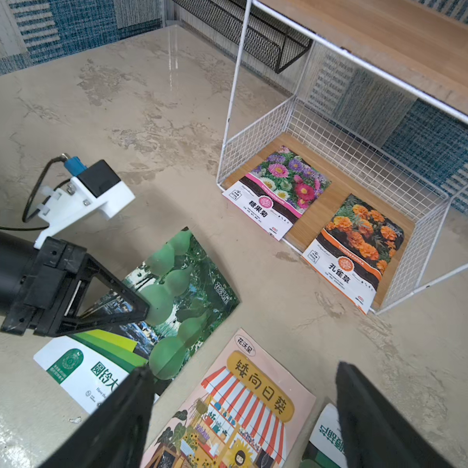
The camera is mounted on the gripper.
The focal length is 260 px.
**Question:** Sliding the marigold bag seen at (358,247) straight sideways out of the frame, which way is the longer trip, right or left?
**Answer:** Left.

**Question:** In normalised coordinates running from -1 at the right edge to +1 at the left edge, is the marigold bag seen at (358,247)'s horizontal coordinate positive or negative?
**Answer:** Negative.

